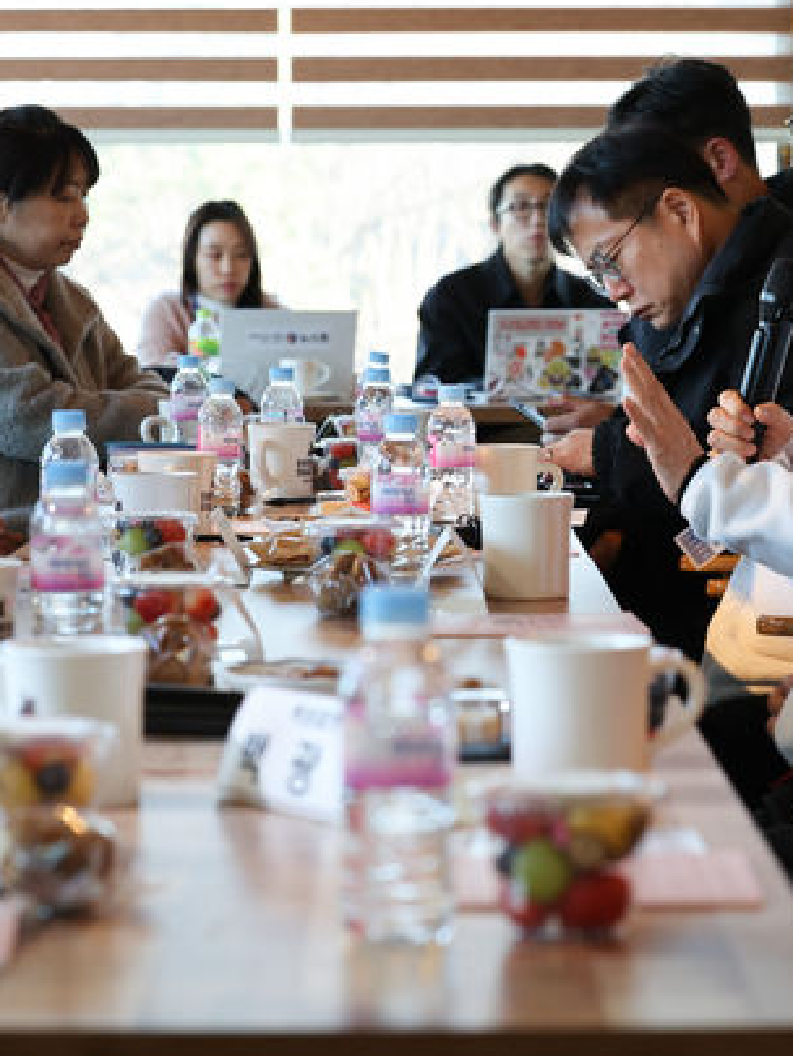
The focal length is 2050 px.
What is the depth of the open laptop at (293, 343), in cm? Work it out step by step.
Edge pixels: (220, 352), (355, 356)
Actual span ~ 36.2 cm
Apparent span = sqrt((355 - 220)**2 + (356 - 352)**2) = 135 px
Distance = focal length * actual span / apparent span = 2050 * 36.2 / 135 = 549.7 cm
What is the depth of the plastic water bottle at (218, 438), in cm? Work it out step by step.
Edge pixels: (224, 377), (224, 514)
Actual span ~ 22.7 cm
Apparent span = 514 - 377 = 137 px
Distance = focal length * actual span / apparent span = 2050 * 22.7 / 137 = 339.7 cm
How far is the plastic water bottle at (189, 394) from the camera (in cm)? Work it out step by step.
Edge pixels: (193, 355), (178, 445)
Actual span ~ 19.4 cm
Apparent span = sqrt((193 - 178)**2 + (445 - 355)**2) = 91 px
Distance = focal length * actual span / apparent span = 2050 * 19.4 / 91 = 437.0 cm
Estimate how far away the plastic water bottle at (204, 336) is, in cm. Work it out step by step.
Edge pixels: (208, 305), (208, 374)
Actual span ~ 20.8 cm
Apparent span = 374 - 305 = 69 px
Distance = focal length * actual span / apparent span = 2050 * 20.8 / 69 = 618.0 cm
